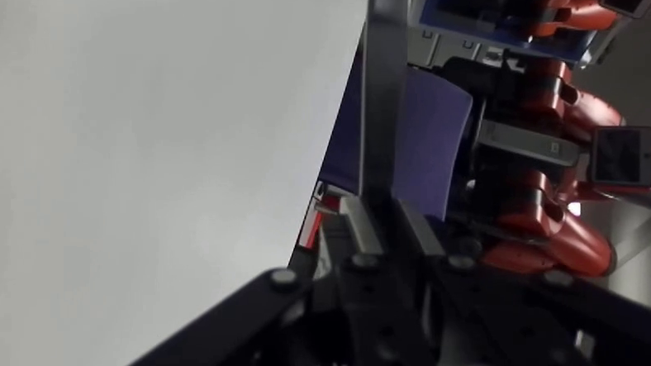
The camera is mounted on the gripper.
[request] For this image, determine the depth of the surface at (622, 234). Use metres.
[reply] Around 3.539 m
[request] Can you tell if the surface at (42, 116) is more than 0.2 m away from the camera? Yes or no?
[reply] No
[request] Camera distance of the surface at (145, 321)? Use metres.
[reply] Around 0.249 m
[request] Any idea how far the surface at (145, 321) is from the table knife at (387, 49)? Use metres.
[reply] Around 0.169 m
[request] Give the 3D distance separating the surface at (622, 234) and the surface at (399, 225). Use metres.
[reply] Around 3.803 m
[request] Quick one: depth of the table knife at (387, 49)? Use metres.
[reply] Around 0.151 m
[request] Which one's nearer, the surface at (399, 225) or the surface at (502, 185)?
[reply] The surface at (399, 225)
